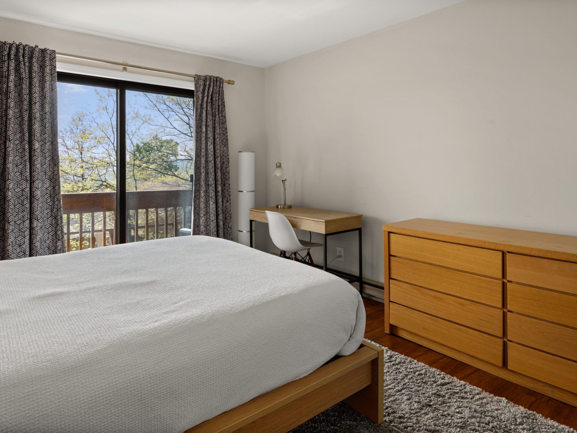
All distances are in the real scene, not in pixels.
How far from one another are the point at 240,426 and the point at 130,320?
0.51m

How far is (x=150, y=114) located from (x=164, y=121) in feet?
0.53

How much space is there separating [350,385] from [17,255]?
2.70 meters

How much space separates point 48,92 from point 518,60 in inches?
136

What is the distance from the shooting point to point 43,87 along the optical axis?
2.94 m

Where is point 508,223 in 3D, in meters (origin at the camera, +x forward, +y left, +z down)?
(2.72, -1.48, 0.05)

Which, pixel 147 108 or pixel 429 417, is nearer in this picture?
pixel 429 417

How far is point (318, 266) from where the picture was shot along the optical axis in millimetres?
4122

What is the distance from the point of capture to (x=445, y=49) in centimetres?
296

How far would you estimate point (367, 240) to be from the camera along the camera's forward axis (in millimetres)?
3626

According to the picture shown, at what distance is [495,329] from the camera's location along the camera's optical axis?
2.24 m

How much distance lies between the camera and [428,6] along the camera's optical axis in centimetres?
291

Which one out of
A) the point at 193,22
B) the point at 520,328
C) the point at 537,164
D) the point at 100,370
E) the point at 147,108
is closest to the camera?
the point at 100,370

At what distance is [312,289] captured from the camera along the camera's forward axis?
1.64 meters

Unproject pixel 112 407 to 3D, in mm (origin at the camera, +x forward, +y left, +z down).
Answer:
(1025, 492, 533)

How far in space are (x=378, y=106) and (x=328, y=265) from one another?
163 centimetres

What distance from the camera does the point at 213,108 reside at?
4013 mm

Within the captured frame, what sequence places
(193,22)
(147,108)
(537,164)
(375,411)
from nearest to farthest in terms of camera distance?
(375,411), (537,164), (193,22), (147,108)

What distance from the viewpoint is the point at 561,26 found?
2427mm

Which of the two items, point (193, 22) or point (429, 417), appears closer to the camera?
point (429, 417)

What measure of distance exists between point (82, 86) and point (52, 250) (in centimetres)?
150

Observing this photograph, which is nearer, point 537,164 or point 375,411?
point 375,411

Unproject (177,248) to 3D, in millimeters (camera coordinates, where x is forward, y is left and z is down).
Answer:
(2333, 700, 201)
